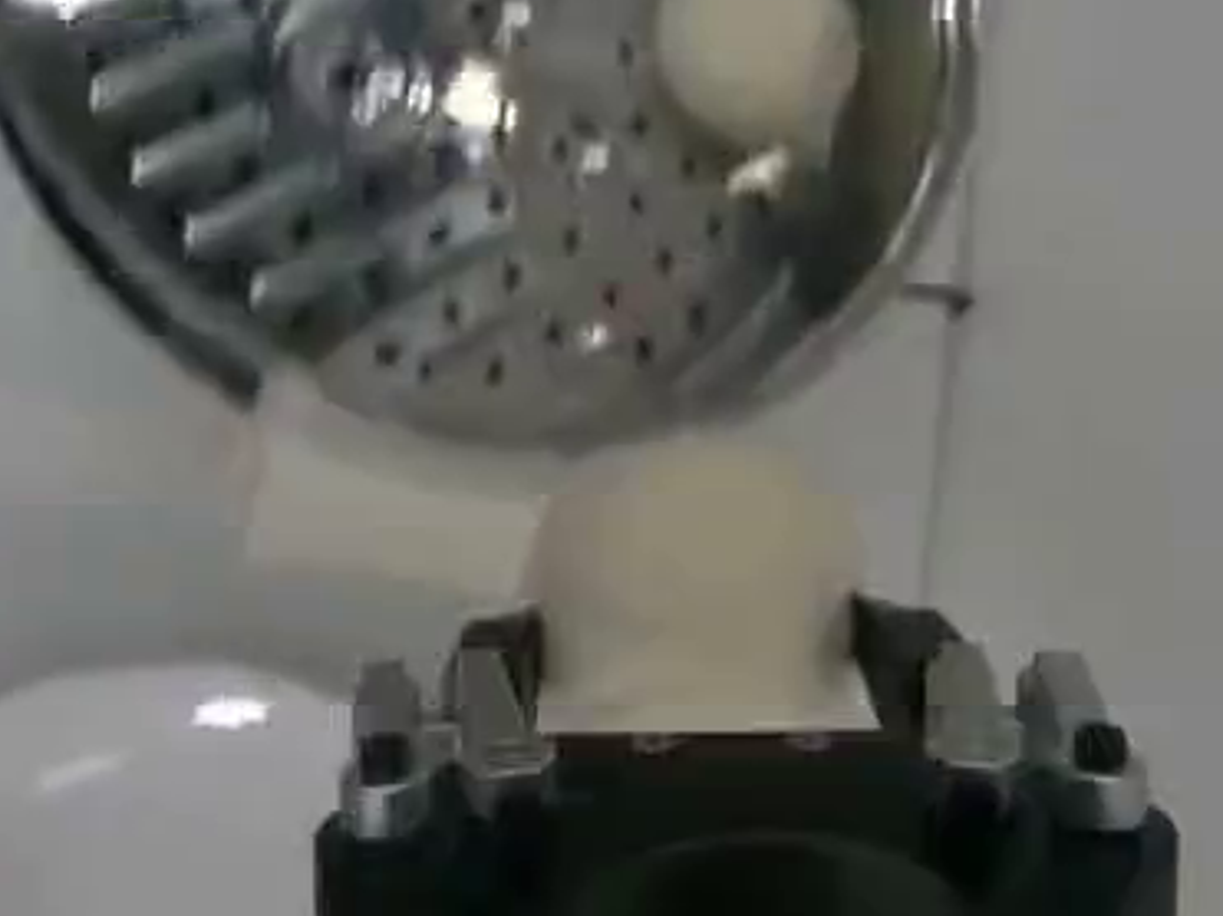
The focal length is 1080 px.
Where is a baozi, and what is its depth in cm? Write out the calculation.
Position in the image: (753, 31)
Edges: (653, 38), (858, 47)
Apparent size = √((858 - 653)² + (47 - 38)²) = 205 px
Actual size ≈ 6.9 cm
Distance = focal length × actual size / apparent size = 1080 × 6.9 / 205 = 36.4 cm
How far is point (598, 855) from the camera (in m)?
0.114
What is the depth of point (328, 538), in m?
0.270
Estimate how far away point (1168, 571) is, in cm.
45.4
